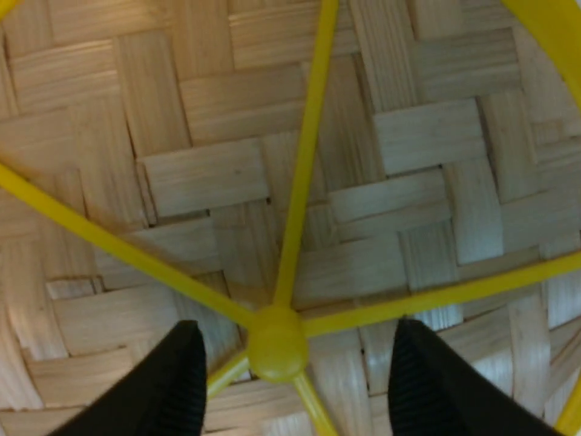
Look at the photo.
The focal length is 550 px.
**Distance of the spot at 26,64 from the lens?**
0.126 meters.

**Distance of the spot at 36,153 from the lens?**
0.126 meters.

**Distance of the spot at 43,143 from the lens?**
0.126 meters.

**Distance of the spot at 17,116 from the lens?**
0.126 meters.

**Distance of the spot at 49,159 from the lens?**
0.126 meters.

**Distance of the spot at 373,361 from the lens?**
0.132 meters.

